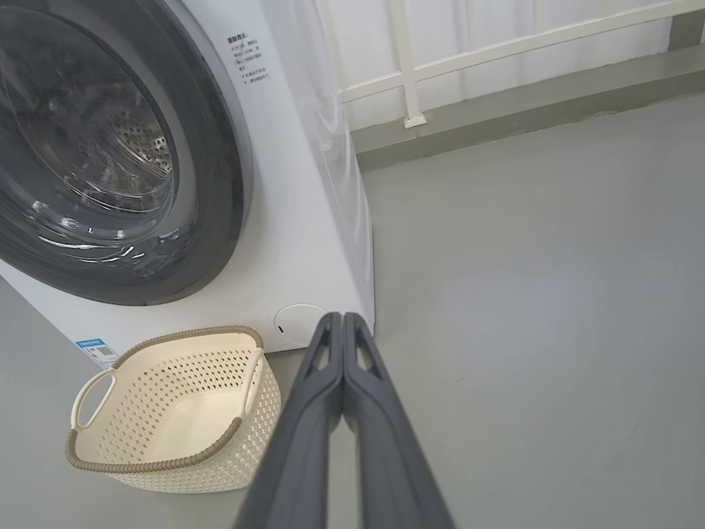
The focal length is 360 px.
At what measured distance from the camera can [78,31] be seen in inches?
13.21

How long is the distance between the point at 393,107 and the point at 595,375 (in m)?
0.944

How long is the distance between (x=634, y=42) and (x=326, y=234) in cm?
124.6

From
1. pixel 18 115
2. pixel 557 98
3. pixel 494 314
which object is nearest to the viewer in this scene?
pixel 18 115

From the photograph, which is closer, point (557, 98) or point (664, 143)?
point (664, 143)

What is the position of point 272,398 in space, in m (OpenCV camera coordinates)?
(-0.113, 0.190, 0.505)

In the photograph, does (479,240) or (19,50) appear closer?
(19,50)

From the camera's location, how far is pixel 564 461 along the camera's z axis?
15.93 inches

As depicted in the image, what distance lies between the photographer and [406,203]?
96.6 cm

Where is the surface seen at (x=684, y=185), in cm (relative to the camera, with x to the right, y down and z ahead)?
(65.2, -15.5, 72.3)

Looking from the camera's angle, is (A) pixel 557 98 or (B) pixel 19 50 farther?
(A) pixel 557 98

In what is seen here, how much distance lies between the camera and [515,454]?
0.424 meters

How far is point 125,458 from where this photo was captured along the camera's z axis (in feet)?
1.700

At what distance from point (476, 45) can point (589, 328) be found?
898mm

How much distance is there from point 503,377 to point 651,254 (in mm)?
346

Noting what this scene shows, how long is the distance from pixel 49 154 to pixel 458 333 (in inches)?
25.70

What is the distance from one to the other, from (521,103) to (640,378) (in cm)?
91.4

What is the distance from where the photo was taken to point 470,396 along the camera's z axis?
49.6 cm

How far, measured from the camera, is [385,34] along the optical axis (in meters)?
1.008

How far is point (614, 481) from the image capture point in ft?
1.241

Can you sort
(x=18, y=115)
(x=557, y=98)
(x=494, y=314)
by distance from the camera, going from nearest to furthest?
(x=18, y=115), (x=494, y=314), (x=557, y=98)

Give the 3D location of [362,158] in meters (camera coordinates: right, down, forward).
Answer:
(0.029, -0.329, 1.120)

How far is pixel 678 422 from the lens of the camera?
15.92 inches
